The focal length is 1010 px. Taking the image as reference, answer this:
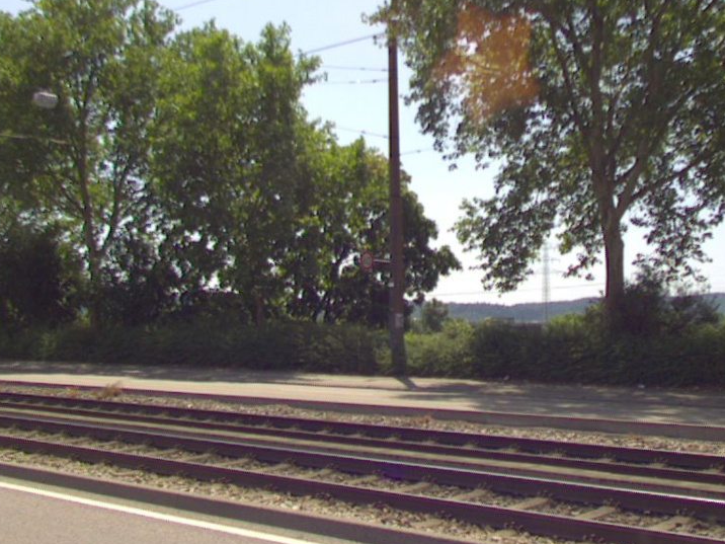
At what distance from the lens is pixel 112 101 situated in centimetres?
4273

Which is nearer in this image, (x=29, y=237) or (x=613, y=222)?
(x=613, y=222)

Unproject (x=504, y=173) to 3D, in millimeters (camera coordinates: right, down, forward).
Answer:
(4303, -2855, 30453)

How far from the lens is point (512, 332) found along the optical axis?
3015cm

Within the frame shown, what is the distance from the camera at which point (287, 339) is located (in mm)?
35598

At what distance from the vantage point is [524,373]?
28.9 m

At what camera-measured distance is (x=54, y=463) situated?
1131 cm

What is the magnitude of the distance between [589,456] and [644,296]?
16047 mm

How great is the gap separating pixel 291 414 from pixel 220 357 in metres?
20.2

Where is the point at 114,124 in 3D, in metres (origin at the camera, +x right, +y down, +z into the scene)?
(-12.22, -7.07, 50.42)

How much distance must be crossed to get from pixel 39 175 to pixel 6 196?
21.2ft

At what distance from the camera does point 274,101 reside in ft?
123

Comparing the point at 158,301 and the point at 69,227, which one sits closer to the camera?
the point at 158,301

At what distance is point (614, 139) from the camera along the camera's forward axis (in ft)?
99.1

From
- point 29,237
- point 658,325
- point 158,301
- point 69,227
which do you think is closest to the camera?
point 658,325

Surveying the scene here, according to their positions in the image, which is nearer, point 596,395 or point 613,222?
point 596,395

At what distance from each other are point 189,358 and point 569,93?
16.6 metres

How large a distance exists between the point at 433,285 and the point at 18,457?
1363 inches

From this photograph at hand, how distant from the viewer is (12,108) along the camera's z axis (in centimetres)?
4124

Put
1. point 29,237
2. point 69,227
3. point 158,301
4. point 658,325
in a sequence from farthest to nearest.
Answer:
point 29,237 → point 69,227 → point 158,301 → point 658,325

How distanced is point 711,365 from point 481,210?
31.3 feet

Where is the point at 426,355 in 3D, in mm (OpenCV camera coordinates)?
(1998, 2508, 31304)

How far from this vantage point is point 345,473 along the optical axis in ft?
35.2
